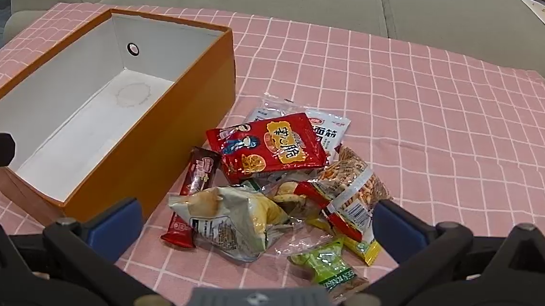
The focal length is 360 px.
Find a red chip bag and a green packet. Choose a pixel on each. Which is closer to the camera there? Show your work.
Red chip bag: pixel (271, 147), depth ~ 38.5 cm
Green packet: pixel (328, 264), depth ~ 28.4 cm
Comparison: 28.4 < 38.5
Answer: green packet
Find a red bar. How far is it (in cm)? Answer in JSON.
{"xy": [201, 170], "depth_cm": 39.0}
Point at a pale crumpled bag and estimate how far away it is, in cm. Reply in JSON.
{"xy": [234, 214], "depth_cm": 30.2}
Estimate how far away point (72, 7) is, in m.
0.77
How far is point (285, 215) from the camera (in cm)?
33.9
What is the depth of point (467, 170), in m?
0.40
